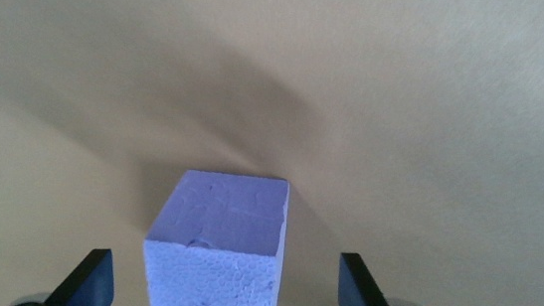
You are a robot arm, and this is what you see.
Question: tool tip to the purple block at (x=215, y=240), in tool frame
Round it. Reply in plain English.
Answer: Travel 1 cm to the left, 1 cm up and 1 cm forward.

